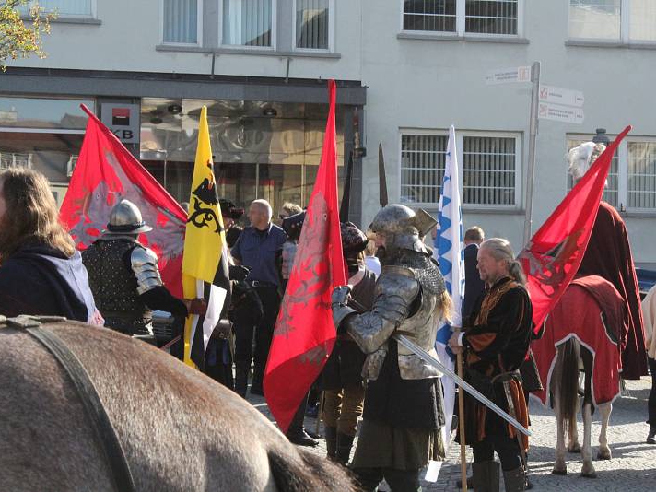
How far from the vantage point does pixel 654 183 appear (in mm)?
20548

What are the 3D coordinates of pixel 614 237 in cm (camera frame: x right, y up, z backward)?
(248, 8, -865)

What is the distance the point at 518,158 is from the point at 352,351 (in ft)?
42.8

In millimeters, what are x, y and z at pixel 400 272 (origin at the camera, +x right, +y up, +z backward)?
(385, -140, -5308)

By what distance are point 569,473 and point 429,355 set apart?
11.0 ft

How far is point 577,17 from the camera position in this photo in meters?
20.0

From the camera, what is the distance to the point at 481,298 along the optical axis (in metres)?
6.78

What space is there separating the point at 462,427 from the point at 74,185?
11.6 ft

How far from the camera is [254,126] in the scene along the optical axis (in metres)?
18.8

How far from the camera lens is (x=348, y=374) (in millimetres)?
7510

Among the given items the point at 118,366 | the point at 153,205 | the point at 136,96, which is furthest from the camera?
the point at 136,96

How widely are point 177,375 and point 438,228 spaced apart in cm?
499

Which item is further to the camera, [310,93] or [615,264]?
[310,93]

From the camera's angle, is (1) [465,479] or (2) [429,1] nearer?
(1) [465,479]

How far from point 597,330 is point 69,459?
663cm

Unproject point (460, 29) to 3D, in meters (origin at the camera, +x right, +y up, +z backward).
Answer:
(2.60, 4.25, -19.62)

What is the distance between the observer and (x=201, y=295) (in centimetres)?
726

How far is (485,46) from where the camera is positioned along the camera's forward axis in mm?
19561

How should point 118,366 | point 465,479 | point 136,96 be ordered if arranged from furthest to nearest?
point 136,96, point 465,479, point 118,366

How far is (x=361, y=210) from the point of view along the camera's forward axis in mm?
18757

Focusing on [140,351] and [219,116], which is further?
[219,116]

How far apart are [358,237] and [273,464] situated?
16.6ft

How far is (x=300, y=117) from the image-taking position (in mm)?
18840
